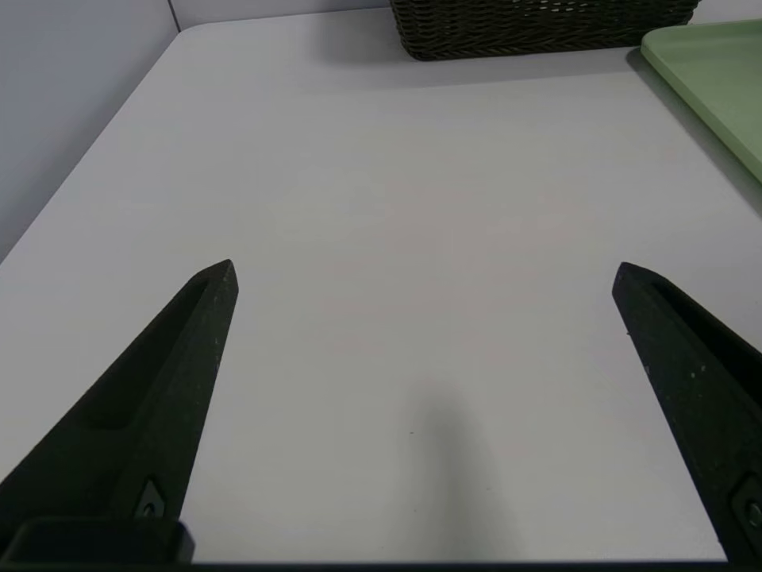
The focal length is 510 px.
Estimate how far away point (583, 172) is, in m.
0.307
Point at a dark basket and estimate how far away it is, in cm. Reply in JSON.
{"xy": [450, 28], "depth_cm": 41.8}
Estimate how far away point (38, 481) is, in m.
0.065
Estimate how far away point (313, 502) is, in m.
0.181
